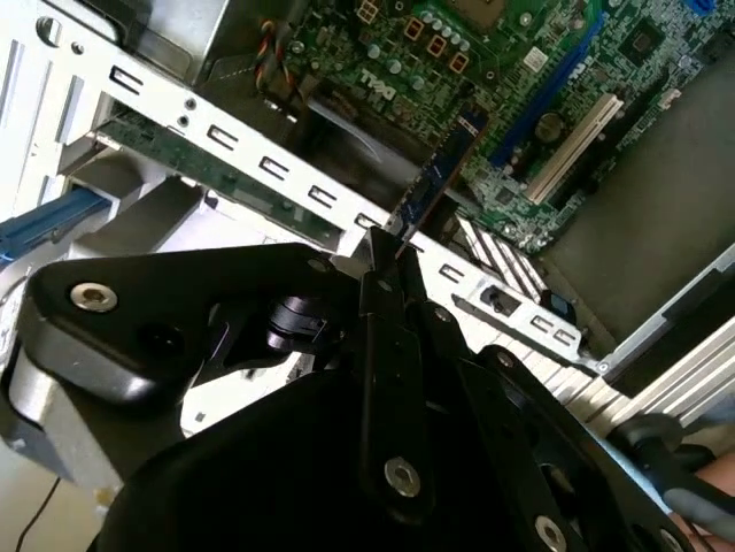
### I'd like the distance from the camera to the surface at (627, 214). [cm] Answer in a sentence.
The estimated depth of the surface at (627, 214) from the camera is 31.0 cm.

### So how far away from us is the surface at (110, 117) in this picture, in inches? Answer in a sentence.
In camera coordinates, the surface at (110, 117) has a depth of 10.7 in.

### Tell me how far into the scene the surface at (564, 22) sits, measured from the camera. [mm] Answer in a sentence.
The estimated depth of the surface at (564, 22) from the camera is 292 mm.

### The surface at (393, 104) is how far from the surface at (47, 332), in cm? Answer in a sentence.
Measured in 3D, the distance from the surface at (47, 332) to the surface at (393, 104) is 29.0 cm.

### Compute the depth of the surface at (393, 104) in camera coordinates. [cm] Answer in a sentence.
The camera sees the surface at (393, 104) at a depth of 31.7 cm.

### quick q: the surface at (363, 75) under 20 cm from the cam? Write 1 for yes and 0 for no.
0

